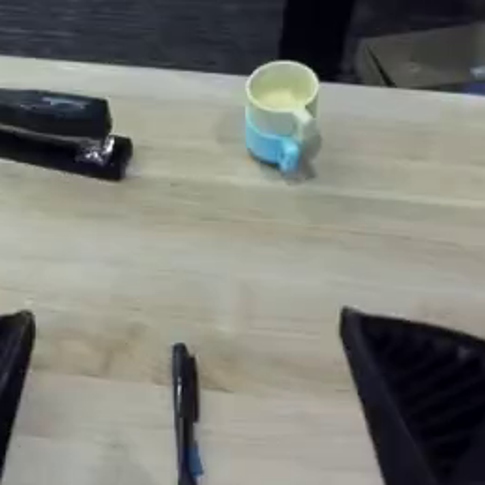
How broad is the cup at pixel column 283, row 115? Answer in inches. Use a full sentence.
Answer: The cup at pixel column 283, row 115 is roughly 2.3 in across.
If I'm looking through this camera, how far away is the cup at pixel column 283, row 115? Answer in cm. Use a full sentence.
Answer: In camera coordinates, the cup at pixel column 283, row 115 has a depth of 51.5 cm.
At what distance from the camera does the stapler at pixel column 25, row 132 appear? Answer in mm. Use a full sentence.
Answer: From where the picture was taken, the stapler at pixel column 25, row 132 is about 558 mm away.
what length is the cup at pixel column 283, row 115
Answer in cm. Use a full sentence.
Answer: Taking its longest dimension, the cup at pixel column 283, row 115 measures about 8.5 cm.
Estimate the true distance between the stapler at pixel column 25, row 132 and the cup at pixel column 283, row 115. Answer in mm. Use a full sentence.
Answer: The distance separating the stapler at pixel column 25, row 132 and the cup at pixel column 283, row 115 is roughly 208 mm.
